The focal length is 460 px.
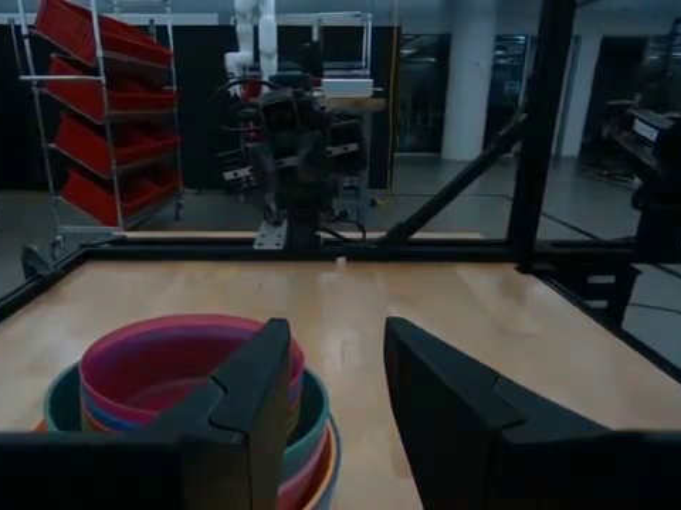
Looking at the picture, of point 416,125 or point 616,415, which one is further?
point 416,125

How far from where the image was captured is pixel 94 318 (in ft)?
1.781

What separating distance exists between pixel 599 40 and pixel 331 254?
5.854m

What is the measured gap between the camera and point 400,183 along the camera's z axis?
514.8 centimetres

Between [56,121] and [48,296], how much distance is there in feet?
10.288

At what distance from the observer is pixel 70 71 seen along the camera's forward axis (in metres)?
2.716

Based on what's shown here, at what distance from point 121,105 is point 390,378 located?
3.309m

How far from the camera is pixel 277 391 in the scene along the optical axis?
0.254ft

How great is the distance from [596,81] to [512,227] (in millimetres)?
5585

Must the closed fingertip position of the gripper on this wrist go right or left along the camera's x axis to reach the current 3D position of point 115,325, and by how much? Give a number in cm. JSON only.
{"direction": "left", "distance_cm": 26.9}

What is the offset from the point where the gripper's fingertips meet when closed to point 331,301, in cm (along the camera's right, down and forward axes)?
(-1.4, 4.2, 50.6)

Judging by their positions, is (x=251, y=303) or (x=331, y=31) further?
(x=331, y=31)

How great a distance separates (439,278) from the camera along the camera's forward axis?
0.713 meters

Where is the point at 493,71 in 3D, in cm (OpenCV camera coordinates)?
(172.8, -209.7, 540.5)

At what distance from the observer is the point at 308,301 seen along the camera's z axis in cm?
61.3

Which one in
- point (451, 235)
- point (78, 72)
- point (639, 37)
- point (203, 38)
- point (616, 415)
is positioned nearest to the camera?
point (616, 415)

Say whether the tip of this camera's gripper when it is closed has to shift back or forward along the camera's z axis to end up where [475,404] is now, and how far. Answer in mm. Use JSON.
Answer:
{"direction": "back", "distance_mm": 42}

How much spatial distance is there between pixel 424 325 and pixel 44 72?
394.3 cm

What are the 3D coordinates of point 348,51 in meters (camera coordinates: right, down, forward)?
(0.069, -2.023, 4.594)

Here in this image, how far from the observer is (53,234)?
3390mm

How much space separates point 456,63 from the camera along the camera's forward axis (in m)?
5.293

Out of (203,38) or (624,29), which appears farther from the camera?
(624,29)

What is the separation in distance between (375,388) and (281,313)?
18.5 cm

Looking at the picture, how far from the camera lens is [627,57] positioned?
17.282ft

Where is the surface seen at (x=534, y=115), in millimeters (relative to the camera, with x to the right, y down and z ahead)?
(296, -215, 733)

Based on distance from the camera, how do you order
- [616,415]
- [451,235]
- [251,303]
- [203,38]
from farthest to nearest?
[203,38]
[451,235]
[251,303]
[616,415]

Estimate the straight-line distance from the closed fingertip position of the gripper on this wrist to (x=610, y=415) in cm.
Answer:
39.0
